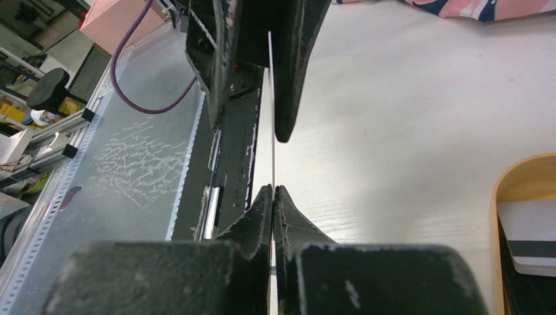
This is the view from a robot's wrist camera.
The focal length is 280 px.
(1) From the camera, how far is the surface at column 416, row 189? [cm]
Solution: 25.7 centimeters
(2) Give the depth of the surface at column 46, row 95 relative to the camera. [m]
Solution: 1.812 meters
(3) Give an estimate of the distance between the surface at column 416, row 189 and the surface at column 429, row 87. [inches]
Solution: 4.7 inches
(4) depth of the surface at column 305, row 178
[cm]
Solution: 32.0 centimeters
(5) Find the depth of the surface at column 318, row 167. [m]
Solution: 0.320 meters
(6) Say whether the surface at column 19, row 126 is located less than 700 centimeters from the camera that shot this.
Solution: yes
